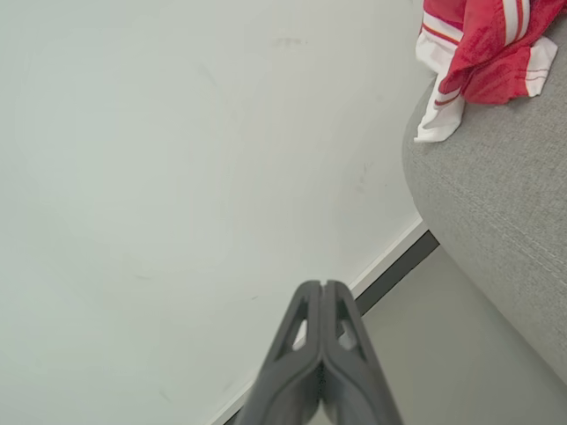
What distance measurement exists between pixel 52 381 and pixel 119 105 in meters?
0.54

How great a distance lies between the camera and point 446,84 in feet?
0.96

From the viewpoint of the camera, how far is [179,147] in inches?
26.27

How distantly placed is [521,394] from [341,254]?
1.234 feet

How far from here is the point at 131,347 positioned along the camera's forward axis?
31.36 inches

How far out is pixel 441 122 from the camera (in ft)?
1.11

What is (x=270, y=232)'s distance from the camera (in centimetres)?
73.8

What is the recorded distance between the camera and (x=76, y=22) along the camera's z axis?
0.59 meters

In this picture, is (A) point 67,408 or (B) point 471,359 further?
(A) point 67,408

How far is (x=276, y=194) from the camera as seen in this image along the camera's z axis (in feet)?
2.34

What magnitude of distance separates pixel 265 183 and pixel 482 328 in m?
0.41

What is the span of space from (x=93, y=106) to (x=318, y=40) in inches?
12.77

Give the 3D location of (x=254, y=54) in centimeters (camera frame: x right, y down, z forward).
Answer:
(-4.0, -21.7, 62.9)

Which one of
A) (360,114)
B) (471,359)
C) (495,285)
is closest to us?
(495,285)

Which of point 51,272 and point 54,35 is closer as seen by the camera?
point 54,35

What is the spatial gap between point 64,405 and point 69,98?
1.919ft

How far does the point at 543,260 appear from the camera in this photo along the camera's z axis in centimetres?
22.6

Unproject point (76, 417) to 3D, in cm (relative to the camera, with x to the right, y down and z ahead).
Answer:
(-41.8, 41.0, 84.6)

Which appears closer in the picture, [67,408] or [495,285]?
[495,285]

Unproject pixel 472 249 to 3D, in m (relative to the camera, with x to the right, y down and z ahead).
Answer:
(0.142, 0.027, 0.310)

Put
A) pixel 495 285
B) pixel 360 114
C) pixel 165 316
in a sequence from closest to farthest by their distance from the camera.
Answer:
pixel 495 285, pixel 360 114, pixel 165 316

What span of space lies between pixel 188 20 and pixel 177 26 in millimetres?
17

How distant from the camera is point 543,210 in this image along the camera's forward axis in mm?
232
